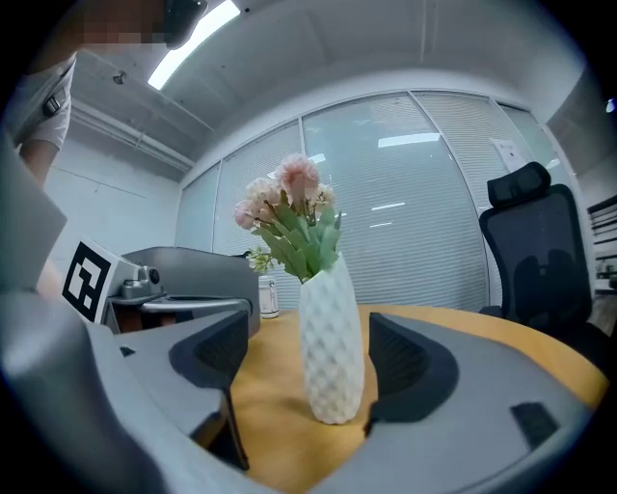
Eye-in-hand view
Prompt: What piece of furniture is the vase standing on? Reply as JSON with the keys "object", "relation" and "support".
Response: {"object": "vase", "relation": "on", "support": "table"}

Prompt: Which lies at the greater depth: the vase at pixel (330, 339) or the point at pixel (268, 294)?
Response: point at pixel (268, 294)

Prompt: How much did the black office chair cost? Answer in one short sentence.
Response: I can't tell the chair's price from the photo.

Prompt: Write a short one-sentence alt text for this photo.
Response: A robot gripper's jaws are positioned around a textured white vase of flowers on a table in an office.

